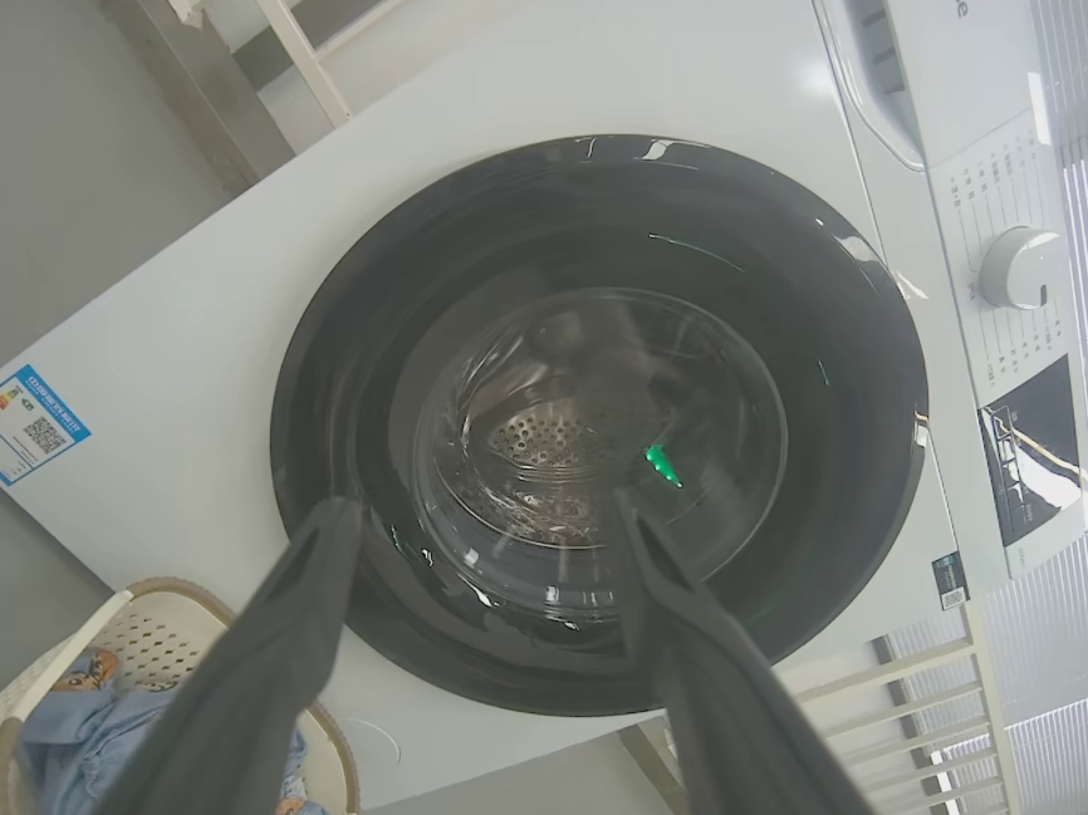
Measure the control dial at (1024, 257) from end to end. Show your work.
Real span ~ 5.2 cm
Edge pixels: (1019, 309), (1027, 227)
Span in pixels = sqrt((1027 - 1019)**2 + (309 - 227)**2) = 82 px
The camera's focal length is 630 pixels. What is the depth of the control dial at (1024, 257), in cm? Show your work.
Depth = focal length * real span / span in pixels = 630 * 5.2 / 82 = 40.0 cm
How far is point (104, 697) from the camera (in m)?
0.45
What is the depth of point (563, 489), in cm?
52.0
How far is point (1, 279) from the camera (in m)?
0.59
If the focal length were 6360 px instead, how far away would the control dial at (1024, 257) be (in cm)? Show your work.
Depth = focal length * real span / span in pixels = 6360 * 5.2 / 82 = 403.3 cm
